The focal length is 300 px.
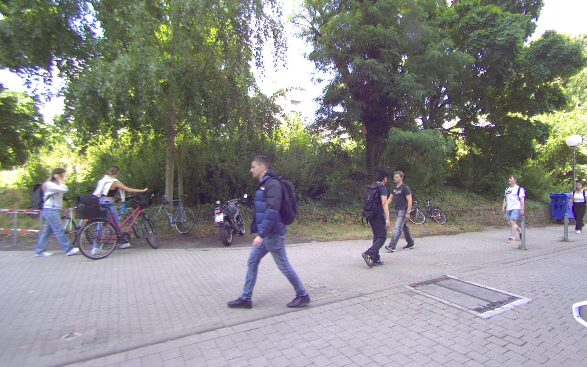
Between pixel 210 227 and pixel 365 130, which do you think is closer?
pixel 210 227

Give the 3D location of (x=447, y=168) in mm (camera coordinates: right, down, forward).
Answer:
(6937, -741, 13732)

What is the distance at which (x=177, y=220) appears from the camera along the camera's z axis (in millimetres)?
8127

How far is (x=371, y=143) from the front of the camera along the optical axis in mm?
12192

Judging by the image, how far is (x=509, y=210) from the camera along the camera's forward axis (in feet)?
29.1

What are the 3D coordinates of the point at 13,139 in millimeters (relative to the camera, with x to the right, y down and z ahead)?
(-12595, -1970, 13422)

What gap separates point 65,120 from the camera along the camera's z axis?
6.04 m

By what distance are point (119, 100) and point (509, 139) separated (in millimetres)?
14140

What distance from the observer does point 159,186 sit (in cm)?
1035

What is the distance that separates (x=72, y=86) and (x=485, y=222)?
1411 cm

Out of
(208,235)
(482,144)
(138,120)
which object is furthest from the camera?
(482,144)

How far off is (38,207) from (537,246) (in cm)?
1133

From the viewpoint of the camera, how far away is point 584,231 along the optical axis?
34.2 ft

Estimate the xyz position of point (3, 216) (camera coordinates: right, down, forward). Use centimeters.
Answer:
(-859, 87, 885)

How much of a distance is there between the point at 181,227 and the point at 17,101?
34.1 ft

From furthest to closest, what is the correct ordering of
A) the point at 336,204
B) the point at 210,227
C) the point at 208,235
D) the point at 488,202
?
the point at 488,202 > the point at 336,204 > the point at 210,227 > the point at 208,235

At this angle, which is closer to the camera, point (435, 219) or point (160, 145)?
point (160, 145)

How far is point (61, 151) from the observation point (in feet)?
40.8

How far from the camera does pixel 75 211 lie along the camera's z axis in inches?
211

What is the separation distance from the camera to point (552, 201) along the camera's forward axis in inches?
539

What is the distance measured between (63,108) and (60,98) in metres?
1.12

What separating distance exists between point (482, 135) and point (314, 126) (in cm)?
877

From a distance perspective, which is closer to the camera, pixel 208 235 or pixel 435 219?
pixel 208 235
